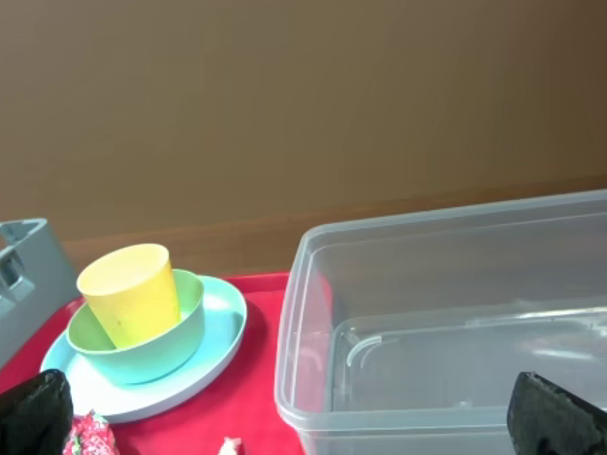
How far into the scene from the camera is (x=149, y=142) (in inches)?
24.27

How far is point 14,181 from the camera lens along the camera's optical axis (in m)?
0.666

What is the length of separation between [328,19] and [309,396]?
43.7 cm

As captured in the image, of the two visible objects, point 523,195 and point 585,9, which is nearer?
point 585,9

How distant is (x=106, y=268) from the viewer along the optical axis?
0.373 meters

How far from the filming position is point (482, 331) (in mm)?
357

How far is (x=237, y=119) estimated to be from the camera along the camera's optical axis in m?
0.590

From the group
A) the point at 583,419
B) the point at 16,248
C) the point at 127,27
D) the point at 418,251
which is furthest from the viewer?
the point at 127,27

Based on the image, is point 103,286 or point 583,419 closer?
point 583,419

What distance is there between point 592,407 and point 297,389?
15.8 centimetres

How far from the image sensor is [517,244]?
338mm

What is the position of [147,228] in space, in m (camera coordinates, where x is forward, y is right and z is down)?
(0.681, -0.235, 0.002)

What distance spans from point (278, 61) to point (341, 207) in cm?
20.7

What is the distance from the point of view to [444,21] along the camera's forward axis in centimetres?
51.4

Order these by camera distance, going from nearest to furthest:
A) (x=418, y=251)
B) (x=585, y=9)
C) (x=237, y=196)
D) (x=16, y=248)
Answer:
(x=418, y=251), (x=16, y=248), (x=585, y=9), (x=237, y=196)

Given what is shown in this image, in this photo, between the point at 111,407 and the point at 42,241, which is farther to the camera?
the point at 42,241

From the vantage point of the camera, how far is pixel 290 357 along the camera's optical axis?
0.231 metres

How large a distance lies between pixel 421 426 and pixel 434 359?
0.527 ft

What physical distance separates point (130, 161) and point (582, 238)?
1.786 ft

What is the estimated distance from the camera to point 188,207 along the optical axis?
0.657 meters

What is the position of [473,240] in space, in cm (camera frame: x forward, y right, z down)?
(33.9, 12.5, 0.9)

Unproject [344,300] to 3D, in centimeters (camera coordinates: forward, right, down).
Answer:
(37.5, 3.3, 6.0)

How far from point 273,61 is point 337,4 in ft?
0.317
